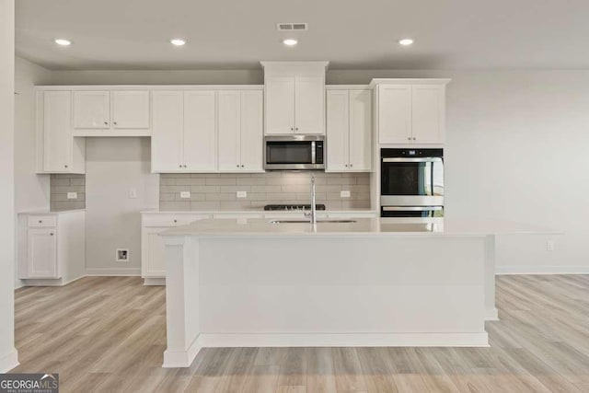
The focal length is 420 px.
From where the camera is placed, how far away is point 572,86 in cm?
543

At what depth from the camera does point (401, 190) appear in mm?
4816

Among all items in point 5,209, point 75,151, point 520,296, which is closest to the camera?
point 5,209

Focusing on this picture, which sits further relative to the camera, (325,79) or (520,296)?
(325,79)

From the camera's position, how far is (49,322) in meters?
3.57

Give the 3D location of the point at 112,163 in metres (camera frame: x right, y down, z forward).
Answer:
(-2.37, -0.43, 5.45)

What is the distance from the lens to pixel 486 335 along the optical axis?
300cm

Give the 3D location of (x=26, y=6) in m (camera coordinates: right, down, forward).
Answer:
(-2.25, -1.59, 3.51)

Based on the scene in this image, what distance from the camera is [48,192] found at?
5.39 metres

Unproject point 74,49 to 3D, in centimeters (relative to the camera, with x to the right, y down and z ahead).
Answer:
(-243, -162, 461)

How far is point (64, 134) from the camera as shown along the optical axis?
202 inches

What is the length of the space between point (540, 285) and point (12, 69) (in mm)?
5447

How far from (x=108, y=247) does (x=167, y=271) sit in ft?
10.3

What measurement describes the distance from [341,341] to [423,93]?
312cm

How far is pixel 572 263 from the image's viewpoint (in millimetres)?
5477

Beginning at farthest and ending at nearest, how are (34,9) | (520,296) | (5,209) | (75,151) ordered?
(75,151)
(520,296)
(34,9)
(5,209)

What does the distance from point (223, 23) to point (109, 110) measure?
208 cm

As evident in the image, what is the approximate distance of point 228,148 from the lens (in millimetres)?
5102

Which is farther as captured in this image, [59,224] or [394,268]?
[59,224]

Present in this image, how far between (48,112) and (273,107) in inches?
108

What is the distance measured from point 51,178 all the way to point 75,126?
0.84 metres

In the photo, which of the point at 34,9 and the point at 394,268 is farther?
the point at 34,9

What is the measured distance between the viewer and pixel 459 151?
545 cm
